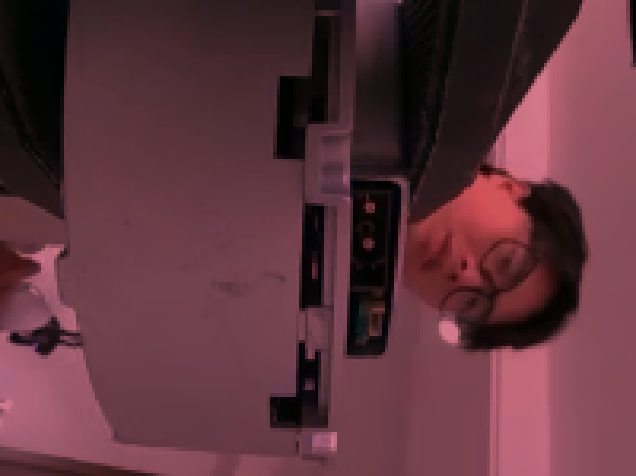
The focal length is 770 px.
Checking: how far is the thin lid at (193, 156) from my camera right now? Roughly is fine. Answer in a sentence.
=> The camera is 3 inches from the thin lid at (193, 156).
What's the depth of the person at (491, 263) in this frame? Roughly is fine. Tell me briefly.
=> 34 inches, roughly.
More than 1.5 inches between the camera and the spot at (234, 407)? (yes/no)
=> yes
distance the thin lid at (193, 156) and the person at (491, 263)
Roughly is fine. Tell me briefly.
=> ~32 inches
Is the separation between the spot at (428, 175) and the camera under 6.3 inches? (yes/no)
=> yes
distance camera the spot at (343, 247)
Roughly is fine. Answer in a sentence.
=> It's roughly 3 inches from the lens.
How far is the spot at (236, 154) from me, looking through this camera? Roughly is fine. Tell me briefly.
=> Close to 3 inches.
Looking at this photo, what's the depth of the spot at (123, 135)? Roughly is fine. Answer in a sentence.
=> I'd say 3 inches.
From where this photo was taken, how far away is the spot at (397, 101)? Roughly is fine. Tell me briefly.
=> Somewhere near 3 inches.
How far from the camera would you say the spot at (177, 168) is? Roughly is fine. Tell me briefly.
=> Looks like 3 inches.
